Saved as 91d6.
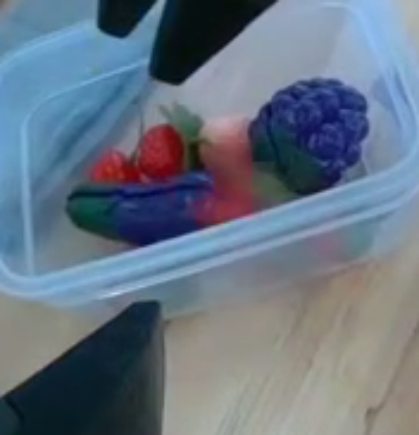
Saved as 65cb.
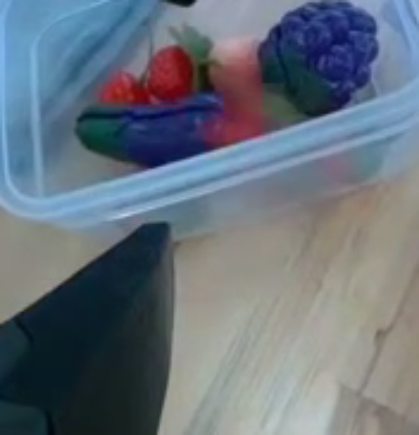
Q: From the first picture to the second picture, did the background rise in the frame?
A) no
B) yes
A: B
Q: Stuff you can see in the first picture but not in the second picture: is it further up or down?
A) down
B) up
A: B
